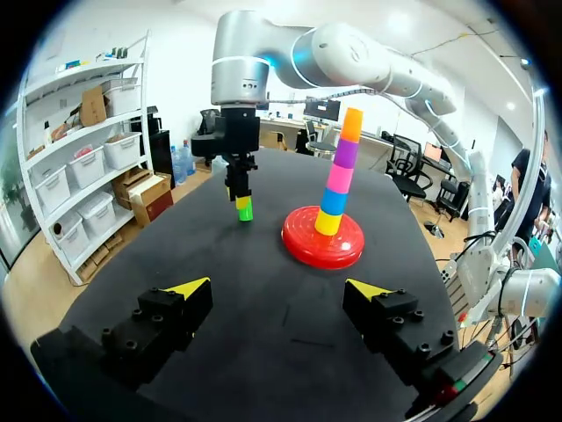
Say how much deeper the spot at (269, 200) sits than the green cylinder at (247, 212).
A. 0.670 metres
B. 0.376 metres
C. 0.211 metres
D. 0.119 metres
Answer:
D
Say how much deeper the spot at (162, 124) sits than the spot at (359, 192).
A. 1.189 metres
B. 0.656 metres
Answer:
A
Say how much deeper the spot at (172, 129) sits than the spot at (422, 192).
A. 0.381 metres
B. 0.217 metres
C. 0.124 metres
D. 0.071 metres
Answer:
A
